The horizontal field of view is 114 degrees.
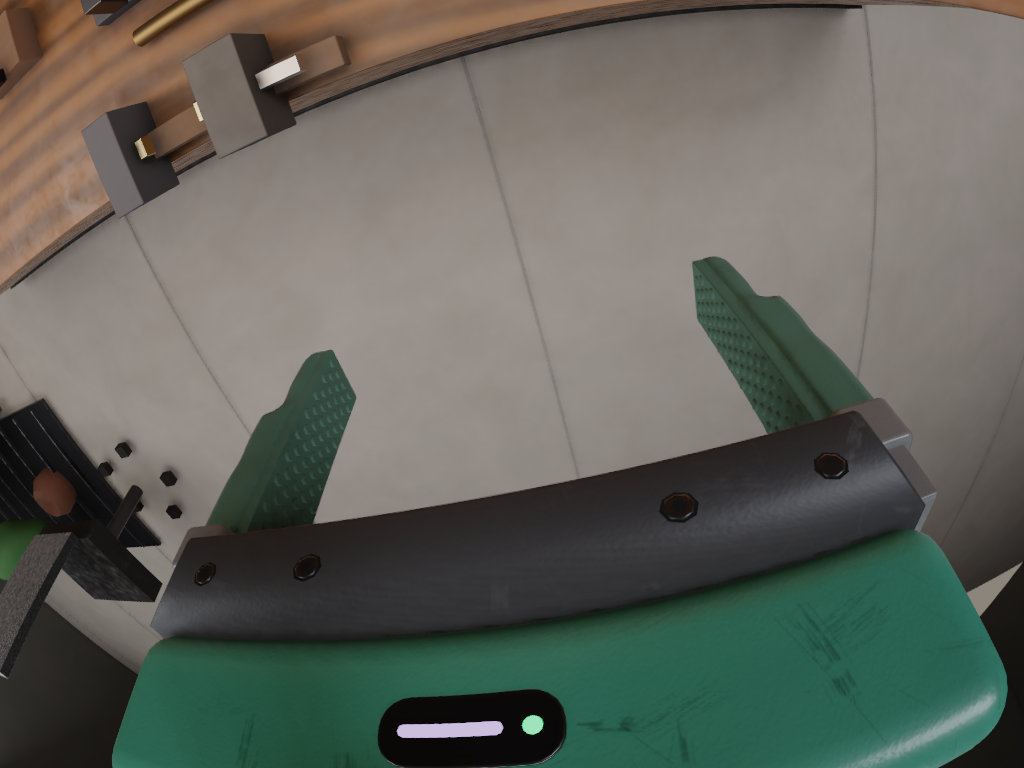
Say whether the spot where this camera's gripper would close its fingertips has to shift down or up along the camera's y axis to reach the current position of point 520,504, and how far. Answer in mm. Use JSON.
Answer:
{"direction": "down", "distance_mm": 31}

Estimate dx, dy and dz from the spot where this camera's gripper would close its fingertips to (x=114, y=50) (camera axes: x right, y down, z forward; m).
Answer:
(-0.501, -0.404, 0.259)

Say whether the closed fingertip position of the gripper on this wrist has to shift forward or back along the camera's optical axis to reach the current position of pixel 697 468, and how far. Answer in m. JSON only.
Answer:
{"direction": "back", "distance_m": 0.090}

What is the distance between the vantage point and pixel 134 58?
42.3 cm

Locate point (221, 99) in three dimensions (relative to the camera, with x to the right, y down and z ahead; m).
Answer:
(-0.293, -0.287, 0.405)

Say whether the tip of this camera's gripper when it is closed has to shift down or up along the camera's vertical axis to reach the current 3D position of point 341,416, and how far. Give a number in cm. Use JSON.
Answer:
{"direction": "down", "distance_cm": 2.6}

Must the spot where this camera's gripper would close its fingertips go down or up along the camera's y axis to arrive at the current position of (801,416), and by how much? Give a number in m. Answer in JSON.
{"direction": "down", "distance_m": 0.022}

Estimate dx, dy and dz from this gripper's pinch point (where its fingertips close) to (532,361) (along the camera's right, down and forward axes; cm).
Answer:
(6.7, -5.8, 152.4)

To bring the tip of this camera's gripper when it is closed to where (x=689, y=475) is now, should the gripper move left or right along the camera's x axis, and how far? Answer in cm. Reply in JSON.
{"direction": "right", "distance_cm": 2.2}

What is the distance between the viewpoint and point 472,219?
139.4 cm

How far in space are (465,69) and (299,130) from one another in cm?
48.5

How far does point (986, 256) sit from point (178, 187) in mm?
2944

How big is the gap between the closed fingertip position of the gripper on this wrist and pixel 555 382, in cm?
158.1

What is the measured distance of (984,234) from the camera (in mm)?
1343

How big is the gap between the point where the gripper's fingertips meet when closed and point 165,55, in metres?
0.63

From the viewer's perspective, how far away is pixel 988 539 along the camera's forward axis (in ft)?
8.75

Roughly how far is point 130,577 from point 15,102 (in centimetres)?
182.4

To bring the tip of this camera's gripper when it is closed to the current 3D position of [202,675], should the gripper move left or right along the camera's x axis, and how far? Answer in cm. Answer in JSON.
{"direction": "left", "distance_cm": 4.1}

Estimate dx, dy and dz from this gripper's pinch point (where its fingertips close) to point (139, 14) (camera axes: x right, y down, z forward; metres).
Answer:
(-0.453, -0.434, 0.239)

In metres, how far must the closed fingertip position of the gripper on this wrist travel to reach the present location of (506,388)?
1.59
